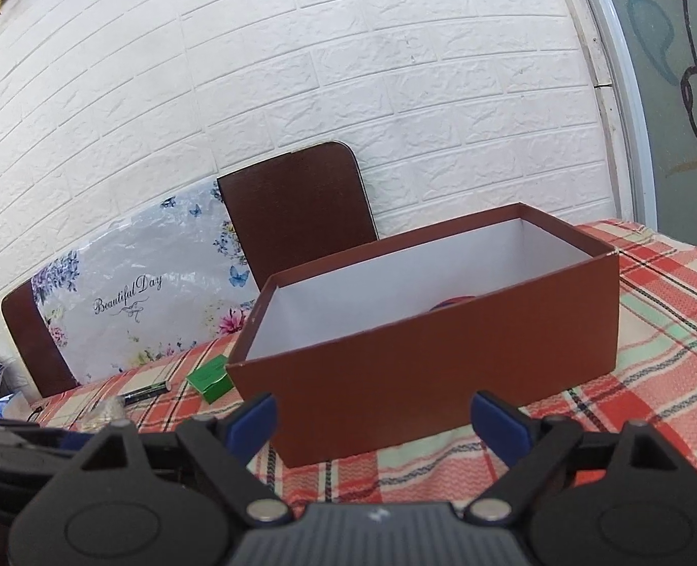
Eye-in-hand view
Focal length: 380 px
Give a pixel on a wall, and its distance along the optical axis in cm.
Answer:
(369, 87), 50 cm
